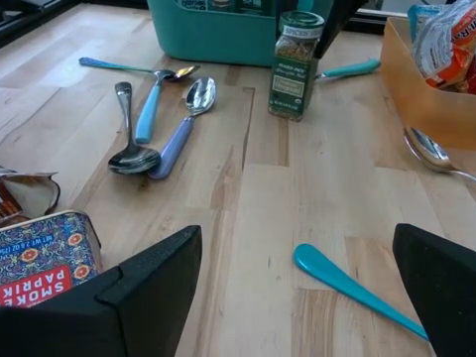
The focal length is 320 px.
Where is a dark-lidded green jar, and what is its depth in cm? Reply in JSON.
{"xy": [294, 69], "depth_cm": 34.5}
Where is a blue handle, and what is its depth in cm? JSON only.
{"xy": [160, 173], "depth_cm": 28.1}
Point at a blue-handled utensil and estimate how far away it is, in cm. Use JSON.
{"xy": [201, 94], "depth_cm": 37.4}
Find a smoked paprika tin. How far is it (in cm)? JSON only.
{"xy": [23, 262], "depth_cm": 16.8}
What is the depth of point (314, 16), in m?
0.330
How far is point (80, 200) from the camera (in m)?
0.261
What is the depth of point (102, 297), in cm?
6.1
